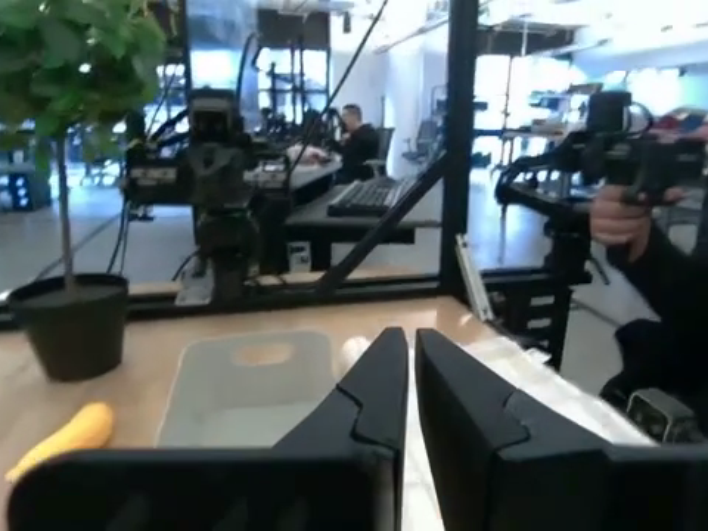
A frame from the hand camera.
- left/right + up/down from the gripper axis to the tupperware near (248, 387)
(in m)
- Left: 0.131 metres, down: 0.214 metres.
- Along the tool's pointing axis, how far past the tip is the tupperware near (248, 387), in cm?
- 30.6 centimetres.
